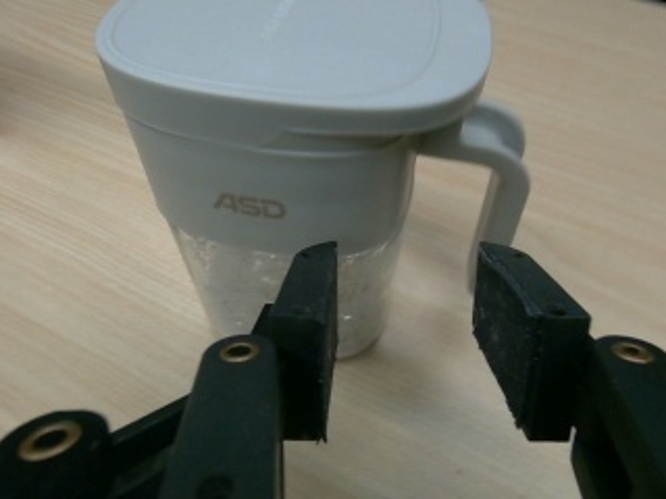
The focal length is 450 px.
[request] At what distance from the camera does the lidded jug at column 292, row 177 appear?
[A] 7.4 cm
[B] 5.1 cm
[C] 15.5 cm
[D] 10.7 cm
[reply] [D] 10.7 cm
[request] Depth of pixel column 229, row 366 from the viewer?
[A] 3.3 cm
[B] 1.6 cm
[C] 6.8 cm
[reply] [C] 6.8 cm
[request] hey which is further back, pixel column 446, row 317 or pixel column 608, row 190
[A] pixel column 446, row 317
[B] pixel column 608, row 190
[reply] [B] pixel column 608, row 190
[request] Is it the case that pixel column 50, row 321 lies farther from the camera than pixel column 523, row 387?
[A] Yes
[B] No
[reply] [A] Yes
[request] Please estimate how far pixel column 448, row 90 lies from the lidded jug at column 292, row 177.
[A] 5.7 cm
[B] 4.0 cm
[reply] [B] 4.0 cm
